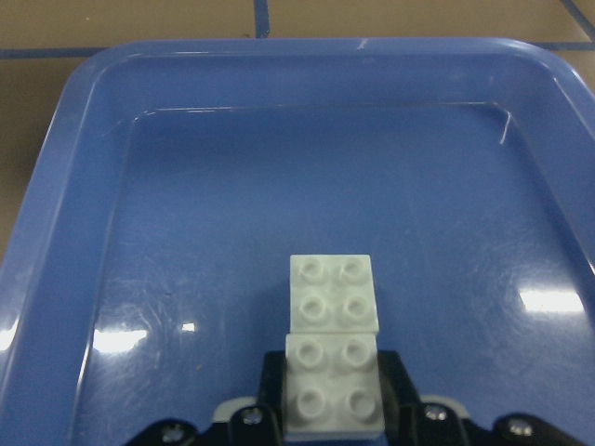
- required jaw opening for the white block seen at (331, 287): 31 millimeters
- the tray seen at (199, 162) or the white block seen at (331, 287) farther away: the tray
